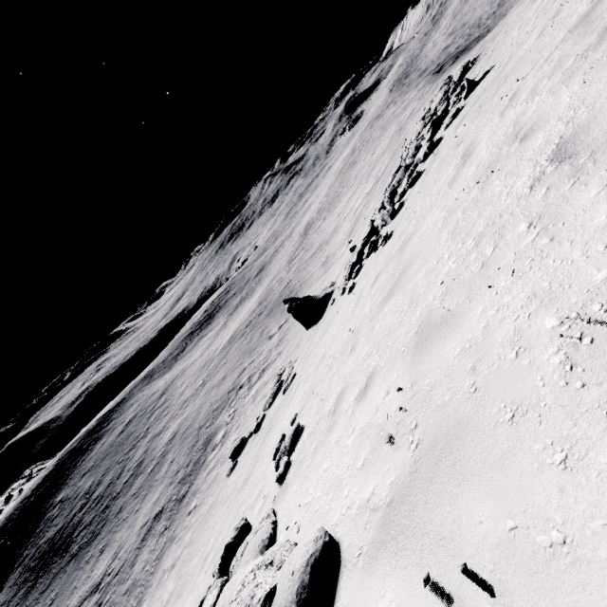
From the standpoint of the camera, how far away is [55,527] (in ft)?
115

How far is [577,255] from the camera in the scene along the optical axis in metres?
2.02

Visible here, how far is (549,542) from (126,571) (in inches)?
1040

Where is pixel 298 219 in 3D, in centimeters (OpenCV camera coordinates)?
(-125, -2014, 7281)

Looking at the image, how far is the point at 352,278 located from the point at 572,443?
10692 millimetres

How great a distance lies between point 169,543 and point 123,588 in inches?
219

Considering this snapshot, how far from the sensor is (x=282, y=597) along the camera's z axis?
256 centimetres

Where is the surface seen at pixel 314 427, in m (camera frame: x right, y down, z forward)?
(0.21, 2.43, 5.95)

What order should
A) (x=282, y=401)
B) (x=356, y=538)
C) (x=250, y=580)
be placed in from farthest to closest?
(x=282, y=401) > (x=250, y=580) > (x=356, y=538)

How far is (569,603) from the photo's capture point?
1.10 metres

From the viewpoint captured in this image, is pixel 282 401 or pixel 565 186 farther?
pixel 282 401

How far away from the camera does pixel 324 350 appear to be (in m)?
9.84

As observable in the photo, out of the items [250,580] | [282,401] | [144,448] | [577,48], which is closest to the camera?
[250,580]

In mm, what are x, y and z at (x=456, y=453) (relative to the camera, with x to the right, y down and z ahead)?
(1016, 997, 2014)

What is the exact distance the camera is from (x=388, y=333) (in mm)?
4664

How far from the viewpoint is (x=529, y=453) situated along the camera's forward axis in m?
1.56

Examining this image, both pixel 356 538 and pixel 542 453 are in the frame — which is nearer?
pixel 542 453

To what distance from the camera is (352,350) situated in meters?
6.30

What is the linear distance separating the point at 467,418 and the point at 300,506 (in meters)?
3.18

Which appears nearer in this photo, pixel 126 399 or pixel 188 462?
pixel 188 462

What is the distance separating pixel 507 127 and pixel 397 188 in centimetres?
883

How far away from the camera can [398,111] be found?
4372 centimetres

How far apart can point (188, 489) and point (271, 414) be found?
408 inches
